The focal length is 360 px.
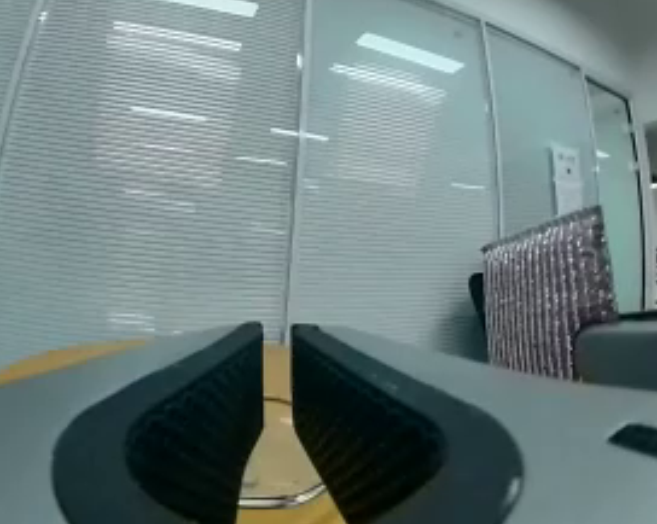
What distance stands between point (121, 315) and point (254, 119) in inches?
33.07

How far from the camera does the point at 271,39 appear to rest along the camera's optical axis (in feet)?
4.077

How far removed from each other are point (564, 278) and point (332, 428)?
0.113 meters

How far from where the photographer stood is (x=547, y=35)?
6.691ft

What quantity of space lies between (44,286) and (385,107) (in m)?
1.493

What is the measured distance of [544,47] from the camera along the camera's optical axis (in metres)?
2.003

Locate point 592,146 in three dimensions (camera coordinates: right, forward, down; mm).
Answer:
(1896, 2274, -695)

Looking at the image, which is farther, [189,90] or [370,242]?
[370,242]

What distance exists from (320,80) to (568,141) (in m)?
1.780

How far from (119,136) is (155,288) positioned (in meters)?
0.539

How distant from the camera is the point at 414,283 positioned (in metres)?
1.594

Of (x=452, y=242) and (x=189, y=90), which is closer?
(x=189, y=90)

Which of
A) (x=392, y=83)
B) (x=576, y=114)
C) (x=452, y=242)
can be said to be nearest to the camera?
(x=392, y=83)

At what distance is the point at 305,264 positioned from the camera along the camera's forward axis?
1377 millimetres

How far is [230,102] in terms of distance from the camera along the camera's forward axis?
1.200 metres

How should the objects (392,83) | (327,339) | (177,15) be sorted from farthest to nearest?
(392,83)
(177,15)
(327,339)

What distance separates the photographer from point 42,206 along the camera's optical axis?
3.176ft

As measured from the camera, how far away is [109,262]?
3.568 feet

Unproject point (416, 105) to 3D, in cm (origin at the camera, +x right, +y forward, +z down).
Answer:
(42.4, 156.1, -69.6)

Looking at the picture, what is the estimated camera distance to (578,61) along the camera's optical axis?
219.6cm

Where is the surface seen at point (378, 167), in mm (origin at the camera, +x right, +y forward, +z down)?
(213, 1487, -382)

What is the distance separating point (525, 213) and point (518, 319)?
2016 millimetres

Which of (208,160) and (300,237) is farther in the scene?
(300,237)
